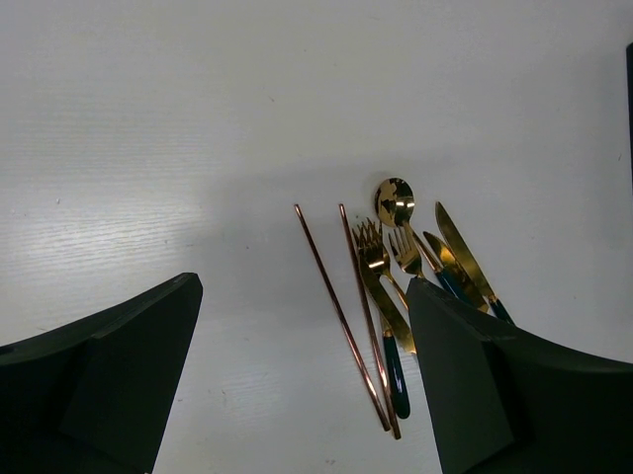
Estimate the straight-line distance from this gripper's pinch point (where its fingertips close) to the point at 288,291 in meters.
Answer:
0.190

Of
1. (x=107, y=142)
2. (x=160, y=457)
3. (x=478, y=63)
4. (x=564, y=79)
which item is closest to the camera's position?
(x=107, y=142)

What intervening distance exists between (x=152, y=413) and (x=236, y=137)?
25.0 centimetres

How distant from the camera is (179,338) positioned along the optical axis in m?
0.131

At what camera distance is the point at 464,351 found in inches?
3.67

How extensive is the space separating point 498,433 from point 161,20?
1.137 feet

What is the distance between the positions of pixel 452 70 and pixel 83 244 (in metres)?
0.354

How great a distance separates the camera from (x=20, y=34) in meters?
0.280

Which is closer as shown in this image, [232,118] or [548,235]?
[232,118]

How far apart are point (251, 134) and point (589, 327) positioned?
40.9 centimetres

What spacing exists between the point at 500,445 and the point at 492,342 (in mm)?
20

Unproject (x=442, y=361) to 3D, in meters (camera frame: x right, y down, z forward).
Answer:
(0.036, 0.034, 0.110)

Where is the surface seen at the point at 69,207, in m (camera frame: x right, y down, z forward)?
(-0.188, -0.025, 0.293)

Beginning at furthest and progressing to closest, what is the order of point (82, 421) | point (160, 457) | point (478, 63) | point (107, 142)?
point (478, 63), point (160, 457), point (107, 142), point (82, 421)

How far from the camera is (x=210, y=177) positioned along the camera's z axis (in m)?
0.317

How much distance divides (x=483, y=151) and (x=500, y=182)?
0.036 meters

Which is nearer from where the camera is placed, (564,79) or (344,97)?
(344,97)

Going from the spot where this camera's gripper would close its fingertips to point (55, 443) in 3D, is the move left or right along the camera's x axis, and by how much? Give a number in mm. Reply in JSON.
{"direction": "left", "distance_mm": 42}

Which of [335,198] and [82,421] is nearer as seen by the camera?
[82,421]

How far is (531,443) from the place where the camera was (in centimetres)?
6.7

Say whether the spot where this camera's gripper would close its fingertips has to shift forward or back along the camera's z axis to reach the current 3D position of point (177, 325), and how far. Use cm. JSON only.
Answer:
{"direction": "back", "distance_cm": 2.1}

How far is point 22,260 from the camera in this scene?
287 millimetres

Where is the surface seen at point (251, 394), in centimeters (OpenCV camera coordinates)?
(-5.6, 13.3, 33.4)

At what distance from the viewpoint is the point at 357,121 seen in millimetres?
344

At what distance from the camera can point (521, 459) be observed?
72 mm

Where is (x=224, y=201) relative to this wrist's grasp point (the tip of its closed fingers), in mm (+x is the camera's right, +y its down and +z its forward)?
(-70, -49, 171)

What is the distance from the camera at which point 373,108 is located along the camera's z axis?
1.137 ft
